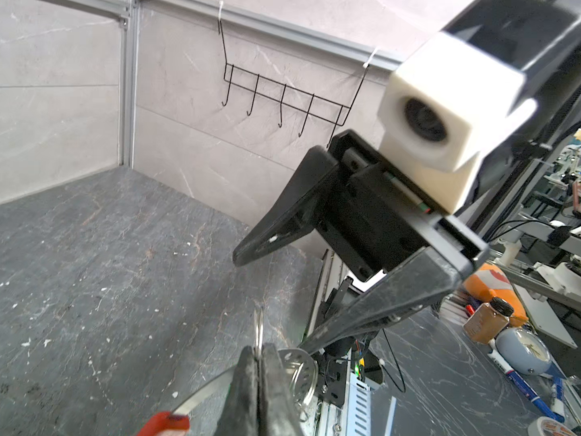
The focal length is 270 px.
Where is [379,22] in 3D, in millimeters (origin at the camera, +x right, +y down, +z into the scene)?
(186, -391, 591)

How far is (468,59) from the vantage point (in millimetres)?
87

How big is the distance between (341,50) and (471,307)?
706 mm

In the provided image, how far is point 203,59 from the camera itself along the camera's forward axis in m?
0.703

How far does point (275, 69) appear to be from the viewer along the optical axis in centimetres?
67.3

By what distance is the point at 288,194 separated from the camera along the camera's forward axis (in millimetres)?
148

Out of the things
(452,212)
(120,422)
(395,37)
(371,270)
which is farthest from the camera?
(395,37)

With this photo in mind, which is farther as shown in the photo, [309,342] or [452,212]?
[452,212]

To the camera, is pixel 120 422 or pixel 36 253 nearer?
pixel 120 422

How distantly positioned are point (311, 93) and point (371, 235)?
58.2 cm

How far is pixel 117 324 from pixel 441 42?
1.707ft

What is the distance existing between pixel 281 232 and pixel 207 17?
2.377 feet

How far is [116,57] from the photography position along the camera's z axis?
708mm

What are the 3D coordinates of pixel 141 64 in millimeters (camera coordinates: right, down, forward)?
(-444, -428, 748)

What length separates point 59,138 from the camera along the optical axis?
632mm

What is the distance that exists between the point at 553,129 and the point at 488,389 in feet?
2.000

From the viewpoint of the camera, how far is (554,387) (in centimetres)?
64.6

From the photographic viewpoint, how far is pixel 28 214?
535 millimetres

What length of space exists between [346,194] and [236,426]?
13.3 centimetres

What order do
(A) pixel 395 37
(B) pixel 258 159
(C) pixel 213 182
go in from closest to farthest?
(A) pixel 395 37
(B) pixel 258 159
(C) pixel 213 182

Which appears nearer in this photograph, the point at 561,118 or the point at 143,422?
the point at 561,118

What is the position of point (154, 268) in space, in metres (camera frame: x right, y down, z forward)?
(-0.287, 0.099, 0.541)

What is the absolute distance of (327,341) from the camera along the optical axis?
0.130m
